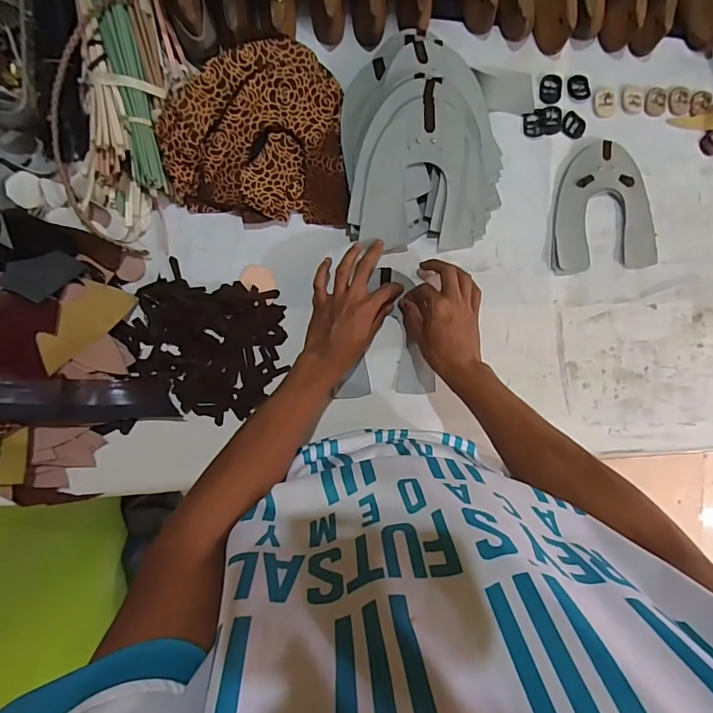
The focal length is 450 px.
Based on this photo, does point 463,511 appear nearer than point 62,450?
Yes

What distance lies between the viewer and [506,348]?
2.033 feet

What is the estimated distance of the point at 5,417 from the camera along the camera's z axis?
47.4cm

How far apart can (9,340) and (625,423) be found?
2.557 feet

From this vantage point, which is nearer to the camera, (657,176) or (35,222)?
(35,222)

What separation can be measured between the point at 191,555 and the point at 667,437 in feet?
2.21

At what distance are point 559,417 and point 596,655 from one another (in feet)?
1.58

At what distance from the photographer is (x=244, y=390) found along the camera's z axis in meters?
0.57

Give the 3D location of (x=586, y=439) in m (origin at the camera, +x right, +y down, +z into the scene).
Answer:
(0.327, 0.119, 0.637)

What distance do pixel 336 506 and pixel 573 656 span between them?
0.555 ft

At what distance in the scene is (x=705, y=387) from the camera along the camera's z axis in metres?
0.66

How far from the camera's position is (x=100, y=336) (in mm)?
512

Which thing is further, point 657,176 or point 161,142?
point 657,176

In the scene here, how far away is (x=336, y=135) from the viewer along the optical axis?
1.784 feet

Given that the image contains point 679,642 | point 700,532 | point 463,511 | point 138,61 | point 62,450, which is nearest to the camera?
point 679,642

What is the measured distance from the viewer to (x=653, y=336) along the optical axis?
64.4cm

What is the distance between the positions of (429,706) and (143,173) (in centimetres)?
53.1

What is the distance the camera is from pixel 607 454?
25.44 inches

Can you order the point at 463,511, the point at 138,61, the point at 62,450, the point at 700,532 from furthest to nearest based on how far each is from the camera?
the point at 700,532 → the point at 62,450 → the point at 138,61 → the point at 463,511

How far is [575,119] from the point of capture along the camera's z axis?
602mm

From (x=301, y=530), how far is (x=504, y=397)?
0.25 meters

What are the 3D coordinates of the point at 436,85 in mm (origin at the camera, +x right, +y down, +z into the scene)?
(93, -313, 517)

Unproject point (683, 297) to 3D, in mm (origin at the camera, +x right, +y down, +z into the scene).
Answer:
(474, -85, 647)
